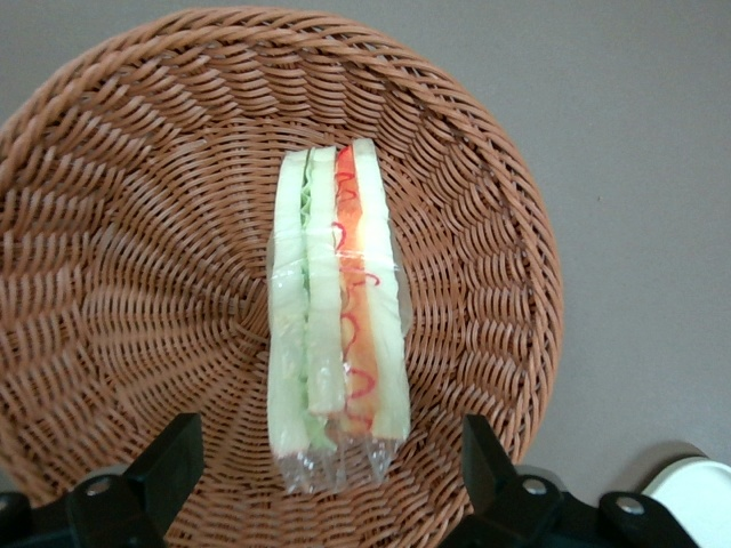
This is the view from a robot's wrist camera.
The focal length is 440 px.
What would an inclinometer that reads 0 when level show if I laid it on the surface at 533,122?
0 deg
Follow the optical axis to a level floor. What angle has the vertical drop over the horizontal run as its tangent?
83 deg
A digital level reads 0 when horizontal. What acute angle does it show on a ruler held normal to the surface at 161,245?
88 deg
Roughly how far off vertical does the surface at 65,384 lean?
31 deg
